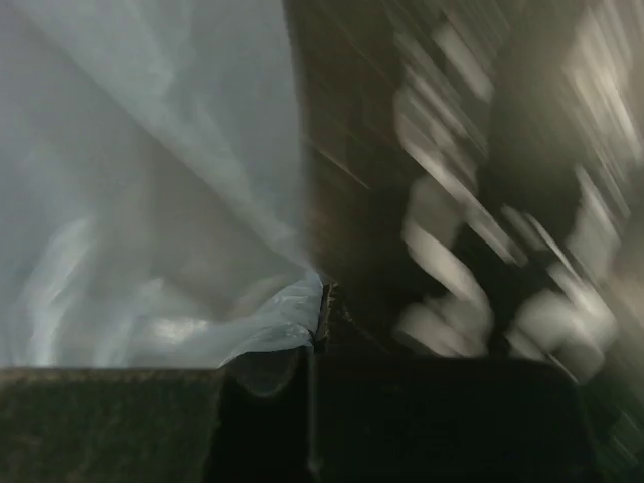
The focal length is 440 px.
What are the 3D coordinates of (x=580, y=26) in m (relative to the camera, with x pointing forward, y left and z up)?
(0.123, -0.075, 0.063)

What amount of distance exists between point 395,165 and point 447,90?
0.101 ft

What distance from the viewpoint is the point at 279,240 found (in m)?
0.19

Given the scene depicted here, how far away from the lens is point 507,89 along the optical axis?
0.443 ft

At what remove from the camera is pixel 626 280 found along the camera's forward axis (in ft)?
0.42

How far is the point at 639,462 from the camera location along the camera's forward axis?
0.438ft

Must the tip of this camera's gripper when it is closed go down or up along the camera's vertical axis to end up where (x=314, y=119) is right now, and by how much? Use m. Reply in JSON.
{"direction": "up", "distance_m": 0.066}

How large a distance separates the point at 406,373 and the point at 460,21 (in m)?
0.14

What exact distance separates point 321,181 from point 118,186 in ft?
0.35

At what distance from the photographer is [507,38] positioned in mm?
133

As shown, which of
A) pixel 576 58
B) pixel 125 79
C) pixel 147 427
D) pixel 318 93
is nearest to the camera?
pixel 147 427

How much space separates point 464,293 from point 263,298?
0.290ft

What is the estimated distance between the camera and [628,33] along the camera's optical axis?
0.384 feet

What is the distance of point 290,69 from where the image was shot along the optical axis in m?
0.17

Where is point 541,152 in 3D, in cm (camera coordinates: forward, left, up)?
(13.3, -6.9, 2.8)

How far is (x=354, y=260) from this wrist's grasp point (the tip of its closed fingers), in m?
0.03

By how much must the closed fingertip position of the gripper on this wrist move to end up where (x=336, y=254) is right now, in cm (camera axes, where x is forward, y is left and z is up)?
(2.7, -0.6, 1.4)

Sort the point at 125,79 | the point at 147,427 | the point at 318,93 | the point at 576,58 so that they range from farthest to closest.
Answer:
the point at 125,79 > the point at 318,93 > the point at 576,58 > the point at 147,427

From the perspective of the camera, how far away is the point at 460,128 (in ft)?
0.47

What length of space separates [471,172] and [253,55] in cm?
9.6

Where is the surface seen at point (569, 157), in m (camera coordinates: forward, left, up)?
(0.129, -0.076, 0.026)

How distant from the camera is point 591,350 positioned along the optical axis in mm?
135

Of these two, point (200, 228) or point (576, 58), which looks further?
point (200, 228)

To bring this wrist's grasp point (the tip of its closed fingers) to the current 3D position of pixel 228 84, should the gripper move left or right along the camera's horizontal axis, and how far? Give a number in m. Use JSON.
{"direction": "left", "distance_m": 0.038}

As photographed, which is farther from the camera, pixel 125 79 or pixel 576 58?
pixel 125 79

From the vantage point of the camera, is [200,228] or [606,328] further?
[200,228]

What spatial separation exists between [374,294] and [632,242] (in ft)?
0.29
